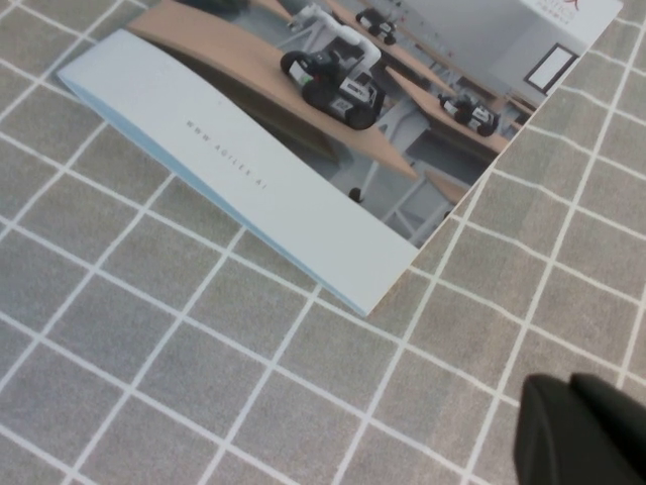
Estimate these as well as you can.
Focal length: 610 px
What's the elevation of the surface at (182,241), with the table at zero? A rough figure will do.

~0 centimeters

